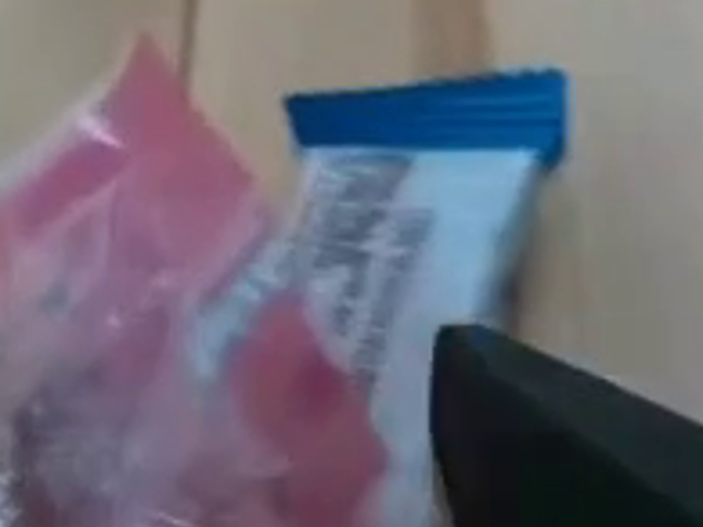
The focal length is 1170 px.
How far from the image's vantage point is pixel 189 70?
6.97 inches

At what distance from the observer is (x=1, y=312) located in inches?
5.11

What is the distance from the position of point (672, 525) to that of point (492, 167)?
0.067 meters

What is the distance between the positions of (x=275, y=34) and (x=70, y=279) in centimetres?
6.5

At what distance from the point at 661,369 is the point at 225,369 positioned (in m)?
0.048

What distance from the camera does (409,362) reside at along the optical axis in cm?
12.1

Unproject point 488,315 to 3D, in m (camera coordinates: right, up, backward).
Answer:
(0.013, -0.005, -0.128)

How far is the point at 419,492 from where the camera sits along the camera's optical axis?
0.114 meters

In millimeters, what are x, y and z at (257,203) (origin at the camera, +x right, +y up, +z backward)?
(-10, 6, -122)

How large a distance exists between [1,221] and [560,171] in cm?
6.8

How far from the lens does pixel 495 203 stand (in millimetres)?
135

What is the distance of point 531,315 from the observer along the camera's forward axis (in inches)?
5.58

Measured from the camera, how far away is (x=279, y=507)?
0.106 m

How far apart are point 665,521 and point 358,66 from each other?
10.2 cm

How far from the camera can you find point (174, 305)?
0.394ft

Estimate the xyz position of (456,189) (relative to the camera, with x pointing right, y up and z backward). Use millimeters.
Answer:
(11, 9, -138)

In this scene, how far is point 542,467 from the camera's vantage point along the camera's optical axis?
93mm
